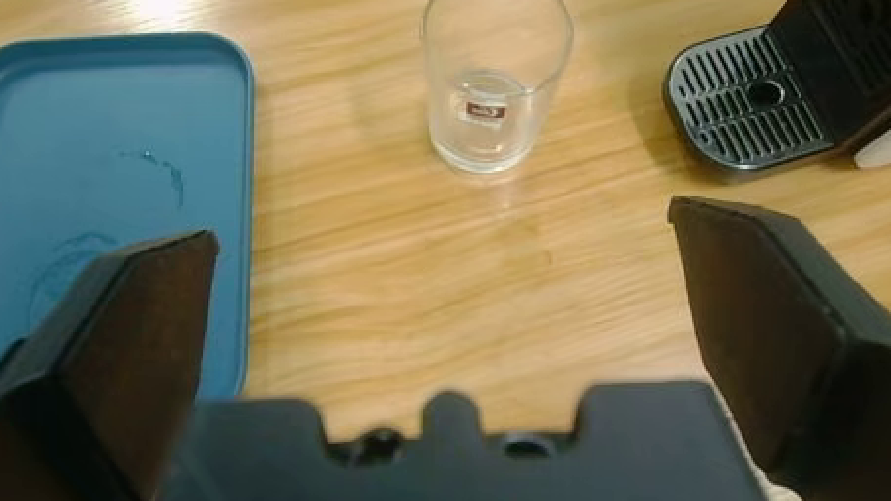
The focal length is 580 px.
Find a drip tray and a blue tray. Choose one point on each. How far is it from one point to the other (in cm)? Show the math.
Drip tray: pixel (734, 99), depth ≈ 32.6 cm
Blue tray: pixel (93, 144), depth ≈ 34.0 cm
Gap in the image plane ≈ 36.7 cm
Depth gap = 34.0 - 32.6 = 1.4 cm
Straight-line distance = √(gap in the image plane² + depth gap²) = √(36.7² + 1.4²) = 36.7 cm
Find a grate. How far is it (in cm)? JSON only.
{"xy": [880, 6], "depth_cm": 26.6}
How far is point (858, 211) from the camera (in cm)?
33.5
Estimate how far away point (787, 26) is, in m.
0.324
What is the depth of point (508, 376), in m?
0.305
